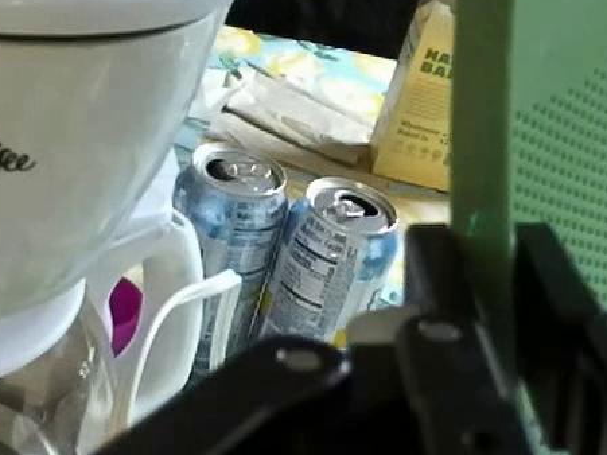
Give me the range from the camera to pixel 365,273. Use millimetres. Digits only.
539

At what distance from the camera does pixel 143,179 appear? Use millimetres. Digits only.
251

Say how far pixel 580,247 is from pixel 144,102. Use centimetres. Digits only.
10.1

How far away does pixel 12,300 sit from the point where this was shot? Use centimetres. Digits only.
24.7

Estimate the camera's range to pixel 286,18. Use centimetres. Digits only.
118.8

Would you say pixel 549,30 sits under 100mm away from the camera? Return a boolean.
False

